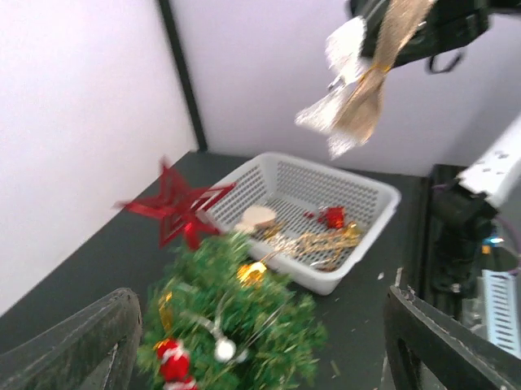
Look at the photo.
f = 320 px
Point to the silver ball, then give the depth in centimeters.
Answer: (224, 349), 25.8 centimeters
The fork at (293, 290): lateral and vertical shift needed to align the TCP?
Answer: I don't see a fork.
